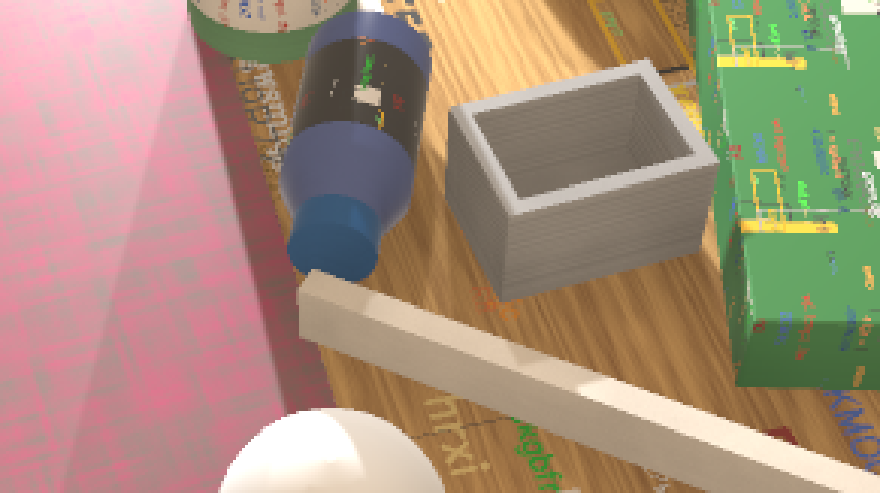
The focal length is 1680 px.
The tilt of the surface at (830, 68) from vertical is 90°.
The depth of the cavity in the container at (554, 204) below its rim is 3.6 centimetres.
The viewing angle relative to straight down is 43°.
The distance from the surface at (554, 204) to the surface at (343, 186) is 6.9 centimetres.
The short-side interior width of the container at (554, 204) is 4.2 centimetres.
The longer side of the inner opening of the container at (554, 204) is 6.2 centimetres.
